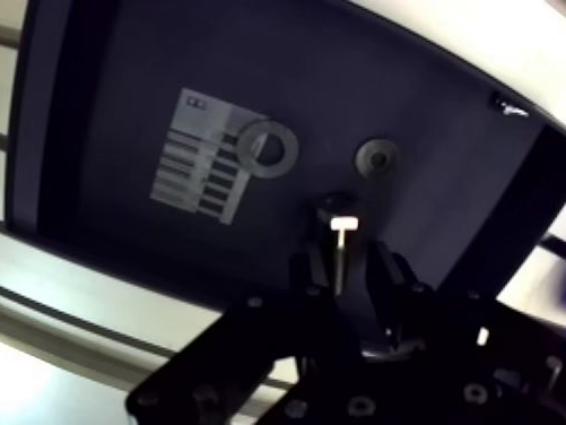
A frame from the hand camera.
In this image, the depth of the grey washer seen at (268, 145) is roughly 16.3 centimeters.
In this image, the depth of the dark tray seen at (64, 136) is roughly 14.9 centimeters.
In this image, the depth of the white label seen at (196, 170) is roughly 16.9 centimeters.
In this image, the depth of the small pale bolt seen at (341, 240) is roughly 16.9 centimeters.
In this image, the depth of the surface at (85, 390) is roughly 23.9 centimeters.
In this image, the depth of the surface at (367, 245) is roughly 18.1 centimeters.
